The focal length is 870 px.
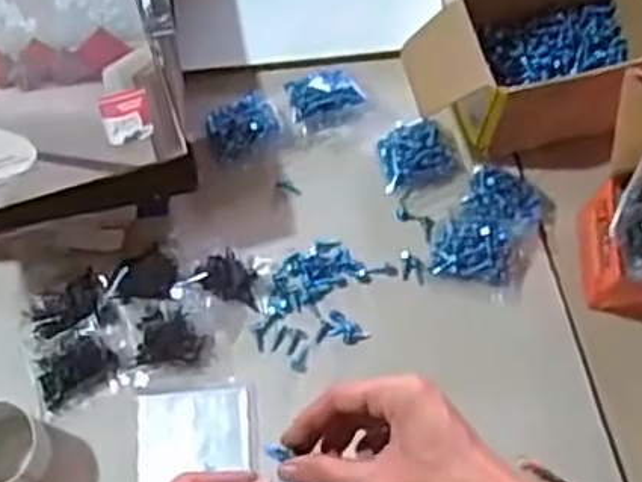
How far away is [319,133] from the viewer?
74.8 cm

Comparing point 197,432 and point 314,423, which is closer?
point 314,423

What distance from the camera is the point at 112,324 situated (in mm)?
678

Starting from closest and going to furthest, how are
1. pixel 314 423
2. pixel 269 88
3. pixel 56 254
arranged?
pixel 314 423 → pixel 56 254 → pixel 269 88

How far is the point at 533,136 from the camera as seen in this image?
0.743 metres

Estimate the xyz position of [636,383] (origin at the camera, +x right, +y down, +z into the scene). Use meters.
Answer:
(0.239, 0.107, 0.689)

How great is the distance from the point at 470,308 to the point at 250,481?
24.5cm

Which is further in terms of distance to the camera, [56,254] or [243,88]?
[243,88]

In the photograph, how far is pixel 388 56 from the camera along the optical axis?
765 mm

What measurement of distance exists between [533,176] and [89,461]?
16.98 inches

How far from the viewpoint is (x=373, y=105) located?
75.4cm

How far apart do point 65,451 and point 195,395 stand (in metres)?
0.105

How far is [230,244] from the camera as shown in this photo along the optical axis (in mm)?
709

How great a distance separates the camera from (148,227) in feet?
2.304

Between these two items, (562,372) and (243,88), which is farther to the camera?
(243,88)

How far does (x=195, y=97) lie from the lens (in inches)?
29.94

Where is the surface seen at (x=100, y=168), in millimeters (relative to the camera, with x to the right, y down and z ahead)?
(-160, -53, 623)

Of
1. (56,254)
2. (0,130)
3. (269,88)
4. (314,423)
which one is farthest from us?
(269,88)

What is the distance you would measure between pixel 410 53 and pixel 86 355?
1.157 feet

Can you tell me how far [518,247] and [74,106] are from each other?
14.40 inches

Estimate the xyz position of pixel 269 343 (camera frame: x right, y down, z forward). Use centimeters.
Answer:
(-4.1, 8.0, 68.8)

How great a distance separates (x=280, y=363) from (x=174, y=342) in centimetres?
8.4

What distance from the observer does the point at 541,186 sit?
0.754 m
